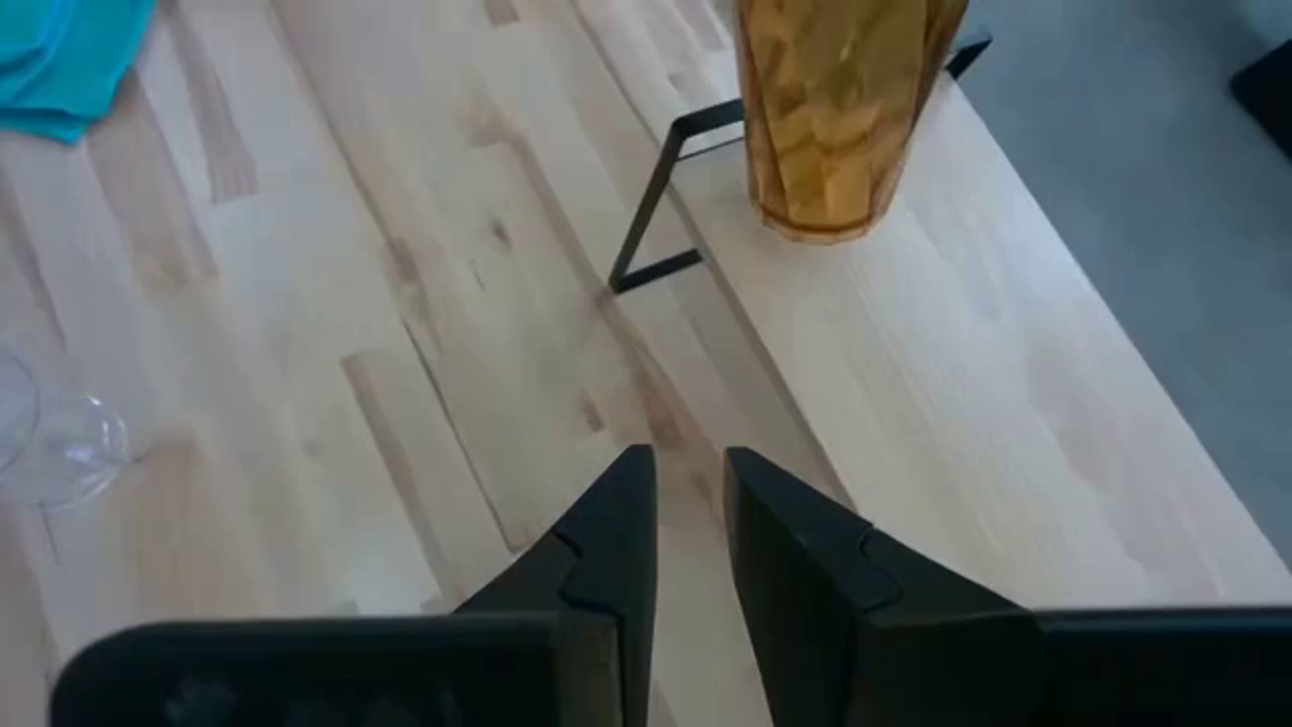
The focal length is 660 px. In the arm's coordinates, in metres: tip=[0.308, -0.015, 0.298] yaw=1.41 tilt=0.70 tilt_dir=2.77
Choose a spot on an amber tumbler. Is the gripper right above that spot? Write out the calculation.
Amber tumbler: pixel (840, 57)
Where the gripper would land: (571, 554)
Error right in the image ≈ 0.069 m
Error up in the image ≈ 0.152 m
Image right, in the arm's axes = (cos(yaw), sin(yaw)) = (cos(1.41), sin(1.41)) = (0.160, 0.987)
Image up, in the arm's axes = (-sin(yaw), cos(yaw)) = (-0.987, 0.160)
Move = error right × image right + error up × image up = 0.069 × (0.160, 0.987) + 0.152 × (-0.987, 0.160) = (-0.139, 0.092) m
Goal = tip + move = (0.308, -0.015) + (-0.139, 0.092) = (0.169, 0.077) m
Distance to move = √((-0.139)² + 0.092²) = 0.167 m
Lined up (within 0.02 m)? 0.167 ≥ 0.02, so no
